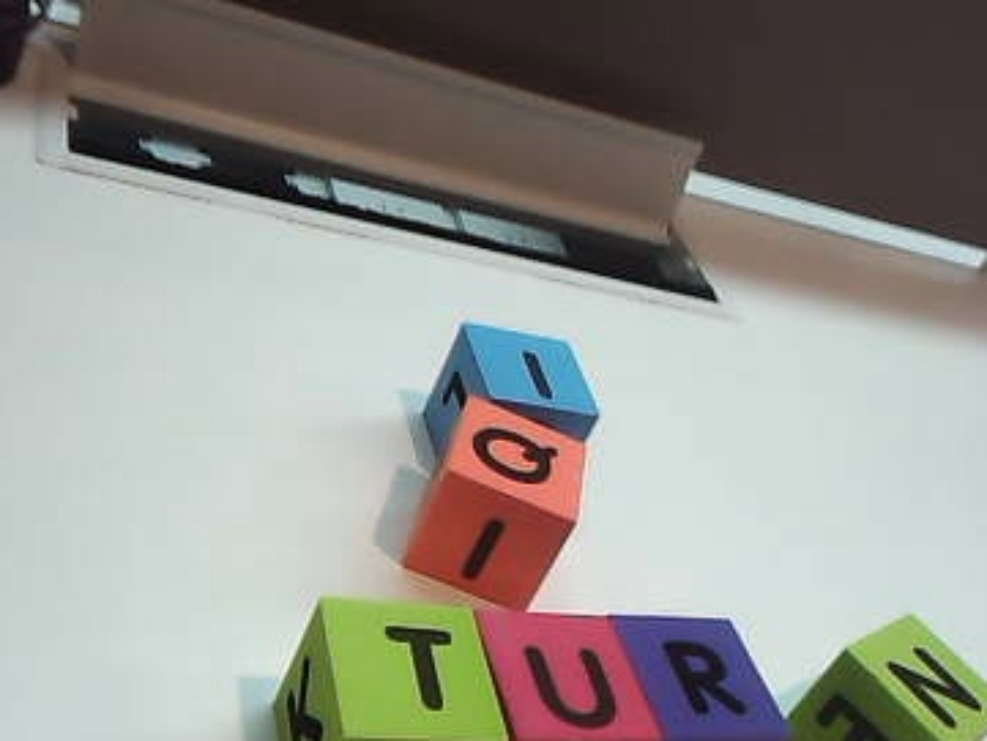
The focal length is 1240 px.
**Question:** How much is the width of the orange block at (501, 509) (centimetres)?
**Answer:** 5.1

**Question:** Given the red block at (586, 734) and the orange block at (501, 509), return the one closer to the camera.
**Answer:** red block

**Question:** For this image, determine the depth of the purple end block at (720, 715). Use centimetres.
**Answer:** 39.4

